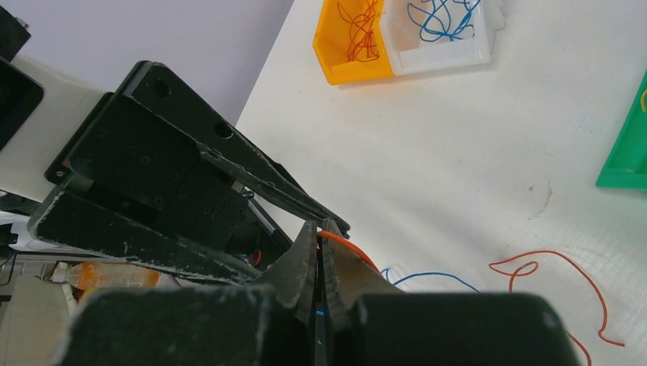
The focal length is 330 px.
(1) Are the gripper fingertips closer than 0.17 m to the green tray at column 623, row 174?
A. Yes
B. No
Solution: B.
(2) What advance is still needed to bring the fingertips level with the orange bin at column 346, row 43?
A. 0.244 m
B. 0.421 m
Solution: B.
(3) quick check: the orange bin at column 346, row 43 left or right of the tool tip
A. left
B. right
Solution: B.
